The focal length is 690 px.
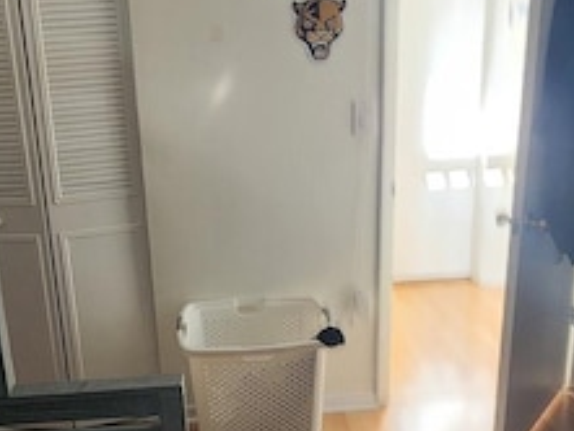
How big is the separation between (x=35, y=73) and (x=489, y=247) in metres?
2.71

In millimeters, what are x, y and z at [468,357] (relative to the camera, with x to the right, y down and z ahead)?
(805, 647, 3185)

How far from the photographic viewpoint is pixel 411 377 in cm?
298

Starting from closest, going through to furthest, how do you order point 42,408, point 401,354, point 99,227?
point 42,408
point 99,227
point 401,354

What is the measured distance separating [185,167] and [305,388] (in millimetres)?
853

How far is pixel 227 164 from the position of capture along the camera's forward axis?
2.42 meters

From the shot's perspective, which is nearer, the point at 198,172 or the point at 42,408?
the point at 42,408

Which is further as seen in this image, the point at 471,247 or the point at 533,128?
the point at 471,247

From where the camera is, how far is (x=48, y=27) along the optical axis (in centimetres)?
226

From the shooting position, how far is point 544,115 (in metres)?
2.07

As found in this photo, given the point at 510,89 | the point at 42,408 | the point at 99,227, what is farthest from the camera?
the point at 510,89

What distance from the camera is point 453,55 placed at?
377 centimetres

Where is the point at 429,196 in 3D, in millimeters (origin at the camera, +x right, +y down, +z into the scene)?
(783, -98, 4005)

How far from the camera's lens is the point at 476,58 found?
12.4ft

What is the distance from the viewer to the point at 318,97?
2.41 m

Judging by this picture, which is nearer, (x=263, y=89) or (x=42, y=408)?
(x=42, y=408)

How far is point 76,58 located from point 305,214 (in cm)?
95

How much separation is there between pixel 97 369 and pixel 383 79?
149 cm

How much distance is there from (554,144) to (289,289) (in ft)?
3.31

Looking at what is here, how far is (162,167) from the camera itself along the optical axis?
2382 mm

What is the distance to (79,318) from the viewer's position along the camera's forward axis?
250 cm

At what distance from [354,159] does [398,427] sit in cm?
102

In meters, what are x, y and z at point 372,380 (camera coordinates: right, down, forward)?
(0.32, 0.65, 2.72)
